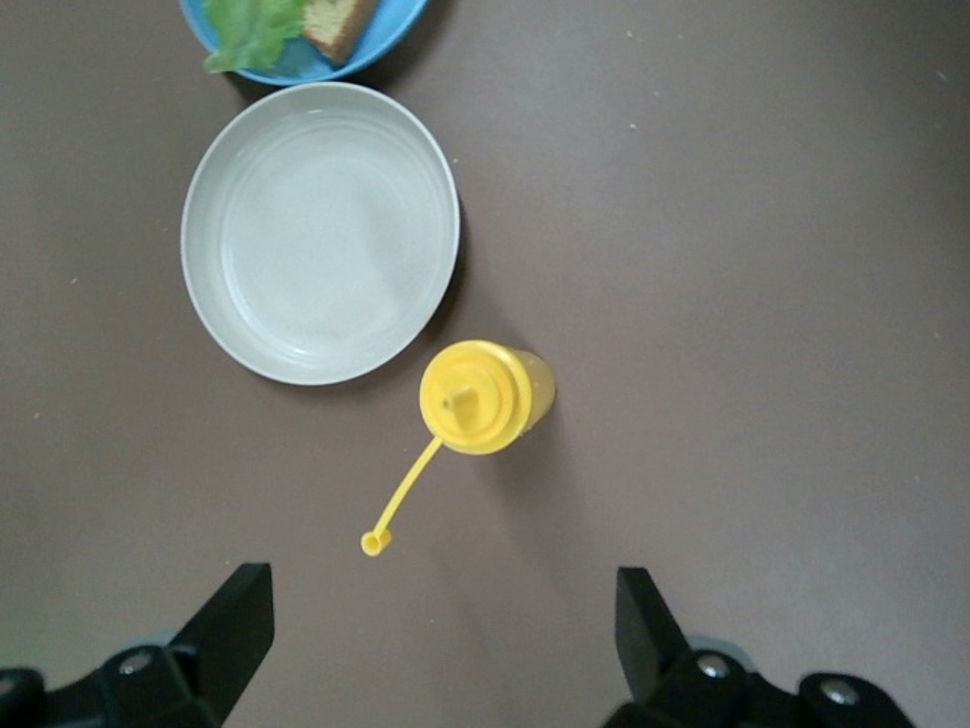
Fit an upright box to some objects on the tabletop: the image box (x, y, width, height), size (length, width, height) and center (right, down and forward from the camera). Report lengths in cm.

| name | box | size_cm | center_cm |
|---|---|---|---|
| yellow squeeze bottle | [361, 340, 195, 217] | [10.6, 4.5, 15.1] | [-1.0, 3.4, 30.4] |
| white plate | [182, 83, 277, 302] | [19.2, 19.0, 2.4] | [-11.0, -8.5, 39.5] |

